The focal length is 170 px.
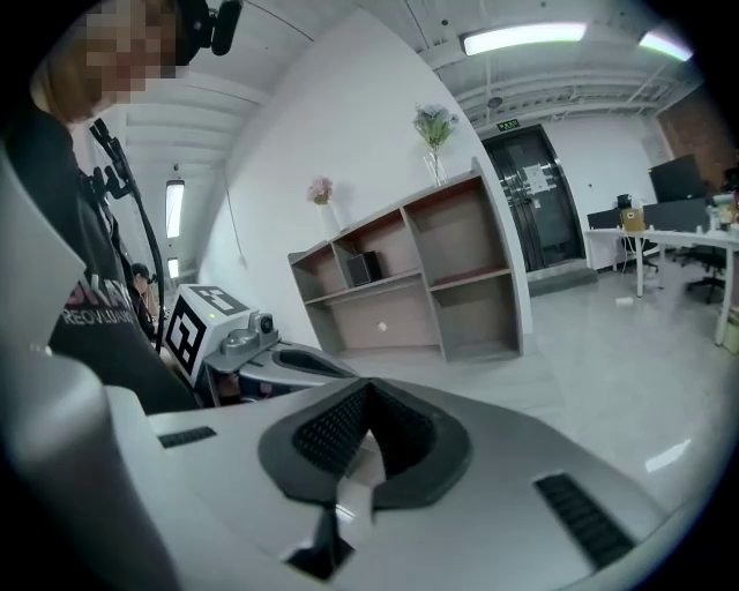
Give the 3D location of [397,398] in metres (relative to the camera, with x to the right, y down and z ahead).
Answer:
(0.013, 0.054, 0.078)

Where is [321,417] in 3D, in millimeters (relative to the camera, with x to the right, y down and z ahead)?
(-21, 54, 63)

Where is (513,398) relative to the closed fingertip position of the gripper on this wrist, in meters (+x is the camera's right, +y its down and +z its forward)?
(0.346, 0.209, 0.206)

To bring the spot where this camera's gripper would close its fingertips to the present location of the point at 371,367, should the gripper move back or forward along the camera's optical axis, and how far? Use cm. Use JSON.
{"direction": "forward", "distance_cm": 55.4}

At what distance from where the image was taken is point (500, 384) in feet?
1.208

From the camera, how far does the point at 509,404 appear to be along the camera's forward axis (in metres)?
0.302

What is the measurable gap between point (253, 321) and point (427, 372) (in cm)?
54.3

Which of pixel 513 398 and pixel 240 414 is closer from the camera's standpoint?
pixel 240 414

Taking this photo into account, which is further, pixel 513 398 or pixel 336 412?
pixel 513 398

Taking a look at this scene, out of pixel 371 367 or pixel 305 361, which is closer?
pixel 305 361

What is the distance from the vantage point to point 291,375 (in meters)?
0.118

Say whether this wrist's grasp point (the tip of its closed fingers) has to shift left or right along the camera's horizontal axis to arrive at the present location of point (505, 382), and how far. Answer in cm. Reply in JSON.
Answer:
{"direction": "right", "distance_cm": 36.1}

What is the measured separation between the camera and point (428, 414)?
6.2cm

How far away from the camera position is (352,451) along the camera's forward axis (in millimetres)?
79

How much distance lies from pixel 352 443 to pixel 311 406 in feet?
0.133

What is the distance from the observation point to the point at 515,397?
12.26 inches

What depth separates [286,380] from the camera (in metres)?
0.112

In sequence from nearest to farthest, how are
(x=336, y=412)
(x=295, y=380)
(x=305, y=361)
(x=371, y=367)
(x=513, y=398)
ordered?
(x=336, y=412)
(x=295, y=380)
(x=305, y=361)
(x=513, y=398)
(x=371, y=367)

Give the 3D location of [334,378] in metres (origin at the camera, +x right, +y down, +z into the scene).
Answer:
(-0.030, 0.069, 0.127)

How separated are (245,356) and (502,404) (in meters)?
0.506

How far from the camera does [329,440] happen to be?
0.215 feet

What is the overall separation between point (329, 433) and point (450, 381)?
51.1cm

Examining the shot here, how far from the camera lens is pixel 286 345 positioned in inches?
6.77

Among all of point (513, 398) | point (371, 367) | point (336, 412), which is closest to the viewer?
point (336, 412)

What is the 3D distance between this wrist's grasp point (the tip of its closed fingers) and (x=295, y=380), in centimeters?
5.2

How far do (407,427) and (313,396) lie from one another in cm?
4.8

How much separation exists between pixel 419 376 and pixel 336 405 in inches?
21.13
